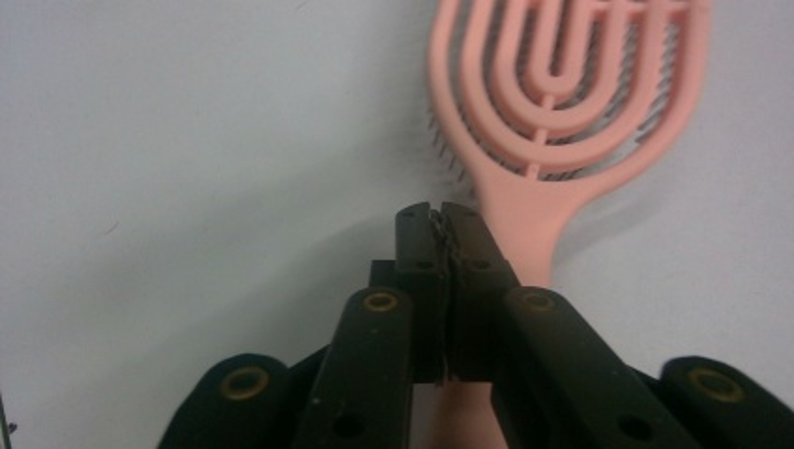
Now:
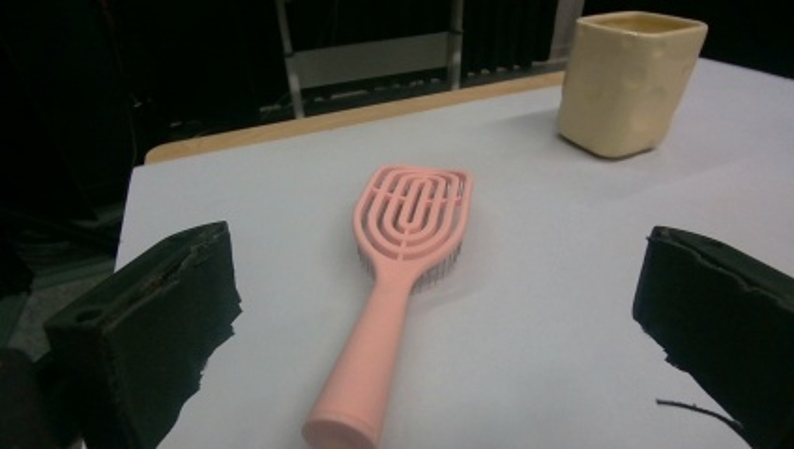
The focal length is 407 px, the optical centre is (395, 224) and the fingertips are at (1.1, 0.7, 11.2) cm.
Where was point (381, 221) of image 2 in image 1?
[490, 68]
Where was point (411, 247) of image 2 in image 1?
[558, 147]
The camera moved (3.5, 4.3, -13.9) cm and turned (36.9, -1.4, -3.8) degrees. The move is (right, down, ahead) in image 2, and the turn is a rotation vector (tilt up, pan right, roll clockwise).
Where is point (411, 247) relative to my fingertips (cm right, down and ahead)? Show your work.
Match in image 1: (558, 147)
Lens distortion: small
With the camera's turn undone = (558, 147) rotated by (-36.9, 1.4, 3.8) degrees = (584, 438)
Parallax in y = 438 - 247 = 191 px
Pixels from centre = 438 - 224 = 214 px
Depth = (focal length × move down - pixels from centre × move ahead) / parallax = (407 × 4.3 - 214 × (-13.9)) / 191 = (1750.1 - (-2974.6)) / 191 = 4724.7 / 191 = 24.7 cm
Right of the camera = (x - centre x) × depth / focal length = (411 - 395) × 24.7 / 407 = 1.0 cm
Down from the camera = (y - centre y) × depth / focal length = (247 - 224) × 24.7 / 407 = 1.4 cm
From the fingertips = (right, down, depth) - fingertips = (1.0, 1.4, 24.7) - (1.1, 0.7, 11.2) = (-0.1, 0.7, 13.5) cm
Between the fingers? no
